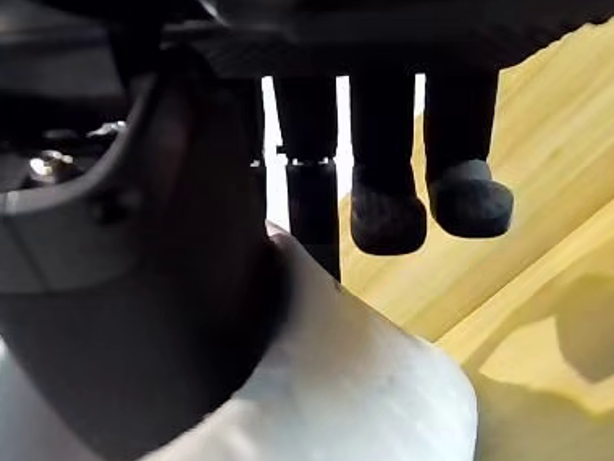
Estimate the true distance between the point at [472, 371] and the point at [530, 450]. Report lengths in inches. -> 1.7 inches
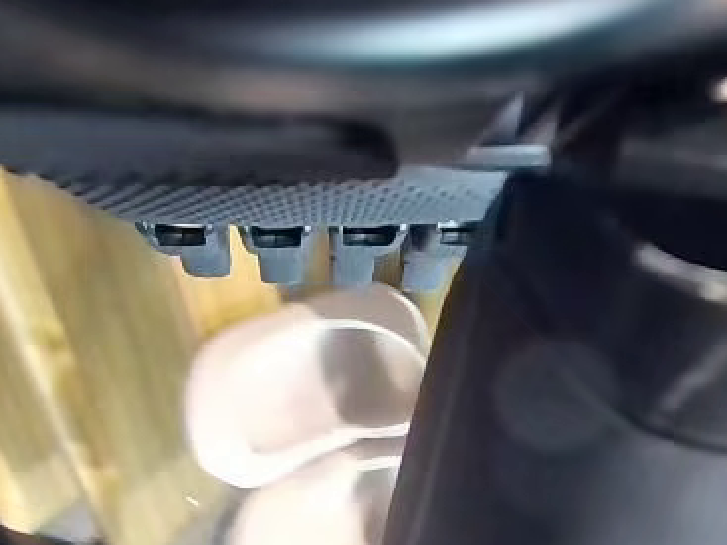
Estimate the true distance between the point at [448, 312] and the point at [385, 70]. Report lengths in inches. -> 1.2 inches
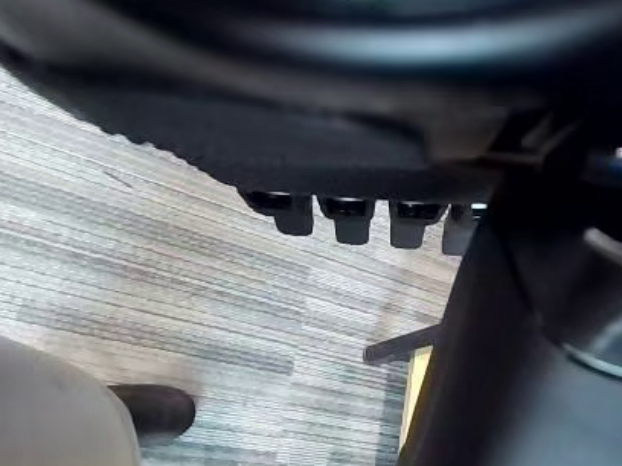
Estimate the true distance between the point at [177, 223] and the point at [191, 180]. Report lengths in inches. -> 2.2 inches
